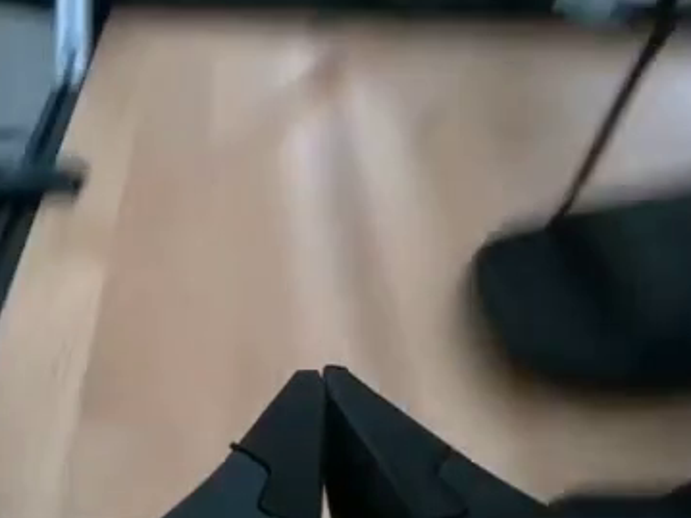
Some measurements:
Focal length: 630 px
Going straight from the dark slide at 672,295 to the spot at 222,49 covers 33.0 cm.
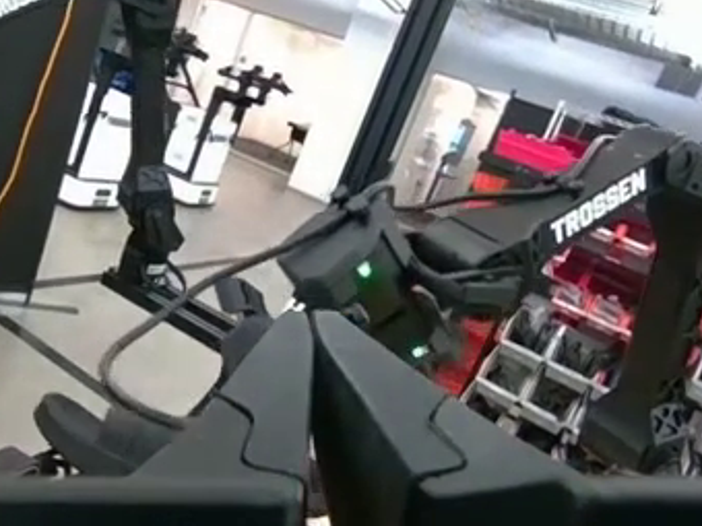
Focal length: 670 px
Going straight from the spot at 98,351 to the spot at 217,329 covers 161.2 cm.
